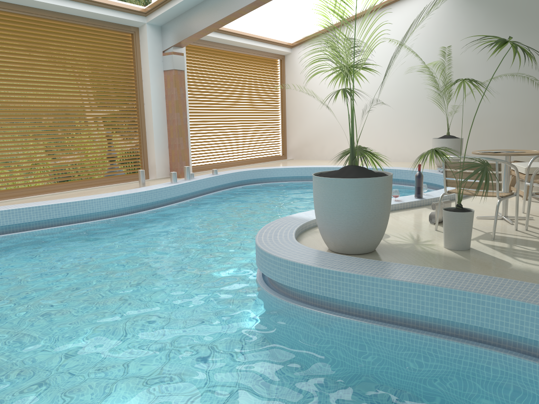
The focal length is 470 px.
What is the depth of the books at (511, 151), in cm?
479.6
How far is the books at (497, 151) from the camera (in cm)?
485.5
